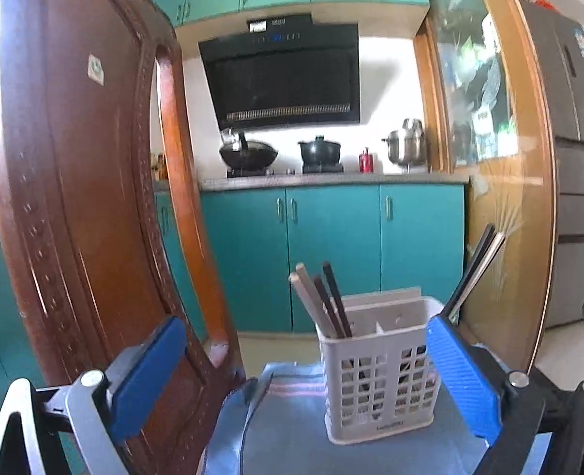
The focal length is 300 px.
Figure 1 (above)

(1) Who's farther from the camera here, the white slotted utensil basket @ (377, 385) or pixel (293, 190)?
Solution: pixel (293, 190)
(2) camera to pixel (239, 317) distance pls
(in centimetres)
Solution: 145.8
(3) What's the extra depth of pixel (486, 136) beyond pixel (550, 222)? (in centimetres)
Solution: 39.8
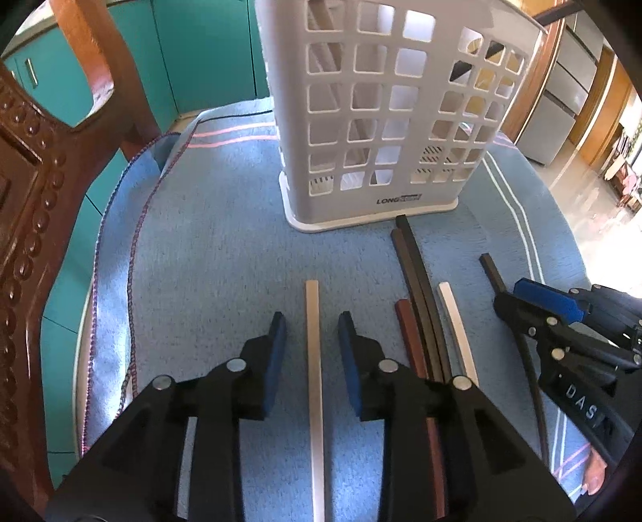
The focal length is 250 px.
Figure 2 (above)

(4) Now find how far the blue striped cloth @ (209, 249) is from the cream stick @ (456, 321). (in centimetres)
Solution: 15.5
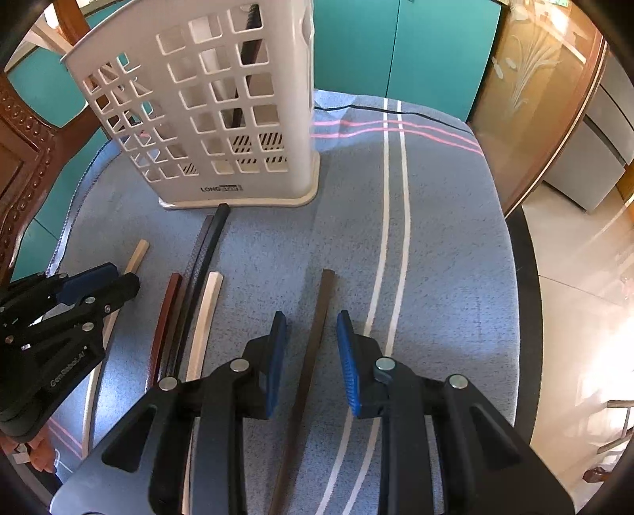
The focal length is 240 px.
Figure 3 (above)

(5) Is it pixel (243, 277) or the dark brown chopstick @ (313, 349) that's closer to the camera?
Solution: dark brown chopstick @ (313, 349)
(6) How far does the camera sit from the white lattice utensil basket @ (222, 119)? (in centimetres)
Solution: 10.6
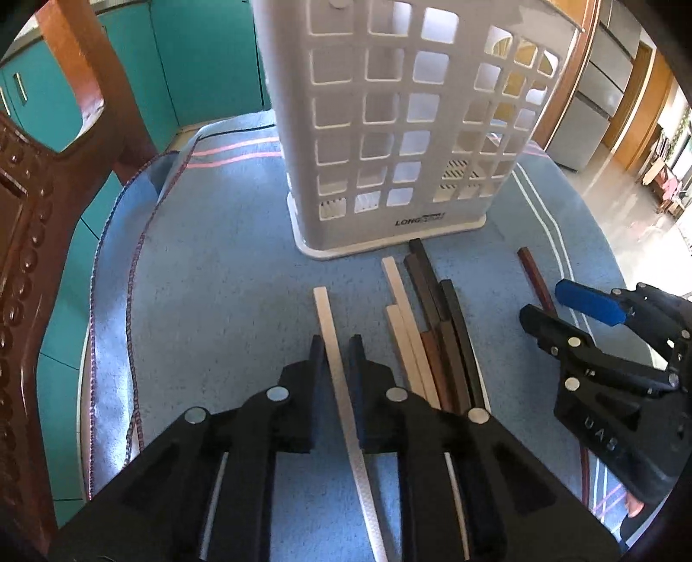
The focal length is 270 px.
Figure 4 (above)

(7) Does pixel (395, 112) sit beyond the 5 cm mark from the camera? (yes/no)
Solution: yes
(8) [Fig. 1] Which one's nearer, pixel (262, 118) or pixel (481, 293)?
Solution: pixel (481, 293)
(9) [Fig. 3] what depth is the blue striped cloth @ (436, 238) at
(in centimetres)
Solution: 14.0
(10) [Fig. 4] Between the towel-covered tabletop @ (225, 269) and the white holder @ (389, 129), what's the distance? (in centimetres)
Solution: 11.3
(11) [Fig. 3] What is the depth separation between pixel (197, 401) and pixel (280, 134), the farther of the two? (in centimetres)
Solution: 5.5
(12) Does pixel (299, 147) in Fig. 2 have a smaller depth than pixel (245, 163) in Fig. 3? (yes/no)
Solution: yes
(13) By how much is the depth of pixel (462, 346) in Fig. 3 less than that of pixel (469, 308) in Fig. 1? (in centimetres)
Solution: 112.2
